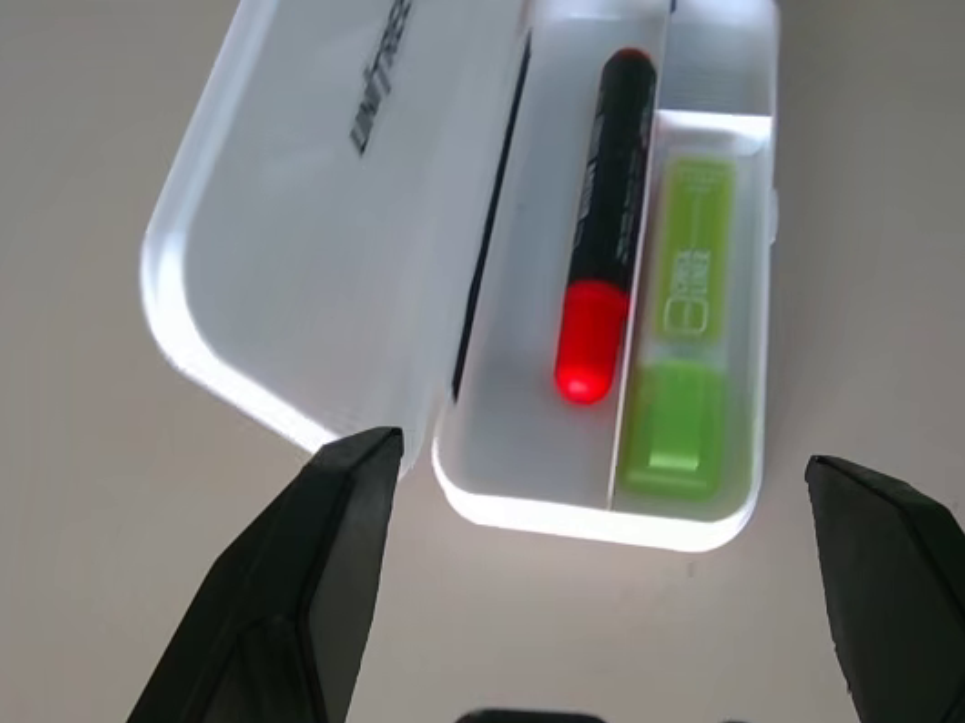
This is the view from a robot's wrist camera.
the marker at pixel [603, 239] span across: 18 mm
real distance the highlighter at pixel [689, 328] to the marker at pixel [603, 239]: 36 mm
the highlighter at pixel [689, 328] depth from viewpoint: 197 mm
